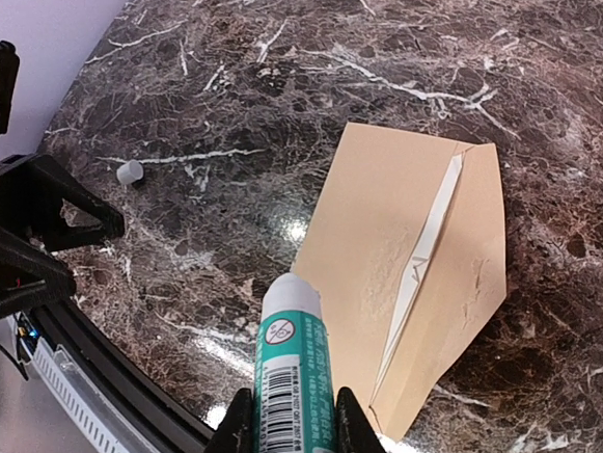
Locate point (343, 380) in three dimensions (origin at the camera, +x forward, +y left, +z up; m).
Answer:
(0.232, -0.029, -0.108)

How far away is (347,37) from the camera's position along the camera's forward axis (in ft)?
1.064

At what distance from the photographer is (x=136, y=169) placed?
0.372 metres

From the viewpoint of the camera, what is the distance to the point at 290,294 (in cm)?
11.8

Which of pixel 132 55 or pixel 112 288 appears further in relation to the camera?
pixel 132 55

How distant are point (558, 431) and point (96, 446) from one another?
0.433m

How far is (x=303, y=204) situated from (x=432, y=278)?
0.118 meters

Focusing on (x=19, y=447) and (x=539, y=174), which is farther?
(x=19, y=447)

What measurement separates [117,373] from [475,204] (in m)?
0.365

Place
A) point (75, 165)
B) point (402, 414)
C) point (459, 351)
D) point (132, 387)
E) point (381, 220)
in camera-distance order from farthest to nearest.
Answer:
1. point (75, 165)
2. point (132, 387)
3. point (381, 220)
4. point (402, 414)
5. point (459, 351)

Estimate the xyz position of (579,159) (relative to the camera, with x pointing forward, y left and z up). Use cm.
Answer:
(20.9, -21.1, 5.0)

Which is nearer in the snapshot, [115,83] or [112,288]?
[112,288]

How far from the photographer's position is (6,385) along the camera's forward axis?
15.77 inches

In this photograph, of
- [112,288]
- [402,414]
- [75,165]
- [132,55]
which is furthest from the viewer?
[132,55]

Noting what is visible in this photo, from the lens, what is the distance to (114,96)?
470 millimetres

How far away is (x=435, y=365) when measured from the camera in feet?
0.632

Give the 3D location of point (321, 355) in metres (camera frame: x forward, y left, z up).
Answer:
(0.097, -0.006, -0.037)

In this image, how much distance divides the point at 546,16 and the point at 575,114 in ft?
0.389

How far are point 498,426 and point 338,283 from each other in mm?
154

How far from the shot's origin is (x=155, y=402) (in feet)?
0.946

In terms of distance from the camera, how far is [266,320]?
0.366 feet

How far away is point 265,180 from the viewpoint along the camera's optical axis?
1.018 feet

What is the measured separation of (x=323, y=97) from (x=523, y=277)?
0.745ft
